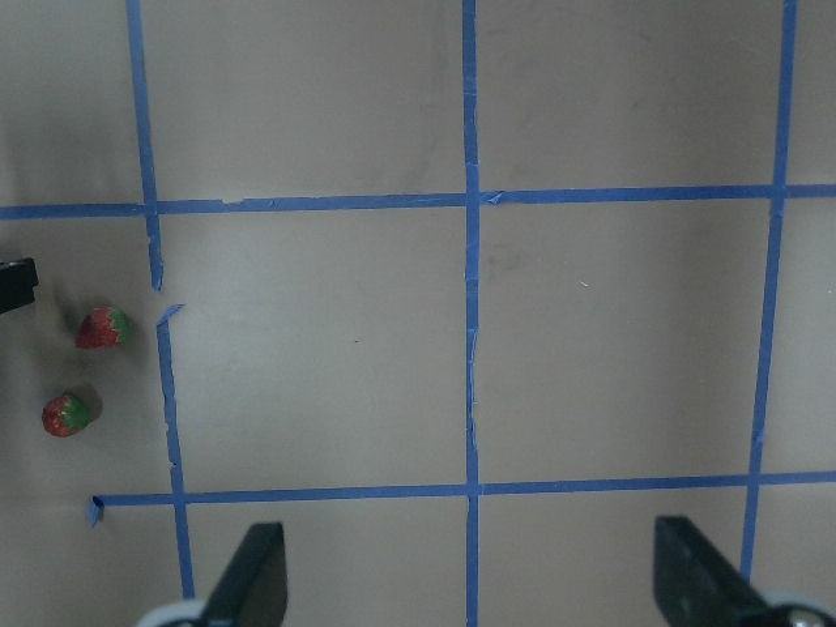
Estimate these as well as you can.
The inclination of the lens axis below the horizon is 79°.
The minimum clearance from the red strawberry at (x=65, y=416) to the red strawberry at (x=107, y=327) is 1.8 inches.
